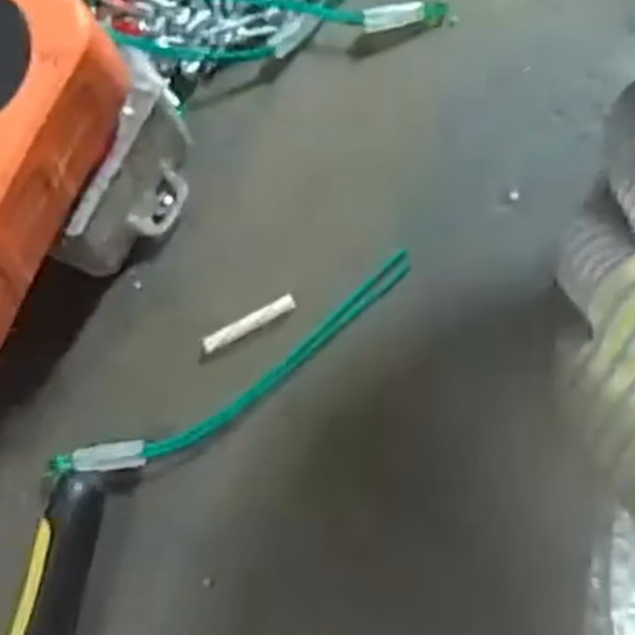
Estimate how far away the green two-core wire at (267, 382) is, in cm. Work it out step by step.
Endpoints: (53, 481), (410, 267)
Actual size ≈ 11.4 cm
Size in pixels = √((410 - 53)² + (481 - 267)²) = 416 px
Focal length ≈ 930 px
Depth = focal length · actual size / size in pixels = 930 · 11.4 / 416 = 25.5 cm
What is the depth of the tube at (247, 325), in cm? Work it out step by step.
Endpoints: (199, 352), (295, 300)
Actual size ≈ 3.0 cm
Size in pixels = √((295 - 199)² + (352 - 300)²) = 109 px
Depth = focal length · actual size / size in pixels = 930 · 3.0 / 109 = 25.6 cm
